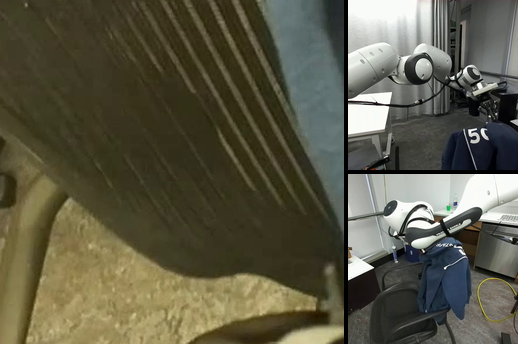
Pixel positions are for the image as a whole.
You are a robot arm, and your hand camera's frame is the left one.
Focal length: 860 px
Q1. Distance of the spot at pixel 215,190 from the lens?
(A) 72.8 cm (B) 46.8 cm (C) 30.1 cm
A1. B

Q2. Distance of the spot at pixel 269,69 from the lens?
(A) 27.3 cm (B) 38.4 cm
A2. B

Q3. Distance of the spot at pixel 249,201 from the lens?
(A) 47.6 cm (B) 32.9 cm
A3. A

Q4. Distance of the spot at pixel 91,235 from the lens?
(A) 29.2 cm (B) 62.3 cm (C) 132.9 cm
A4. C

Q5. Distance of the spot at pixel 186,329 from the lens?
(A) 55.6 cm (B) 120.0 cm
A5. B

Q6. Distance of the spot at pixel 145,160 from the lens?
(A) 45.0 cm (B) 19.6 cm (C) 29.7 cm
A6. A

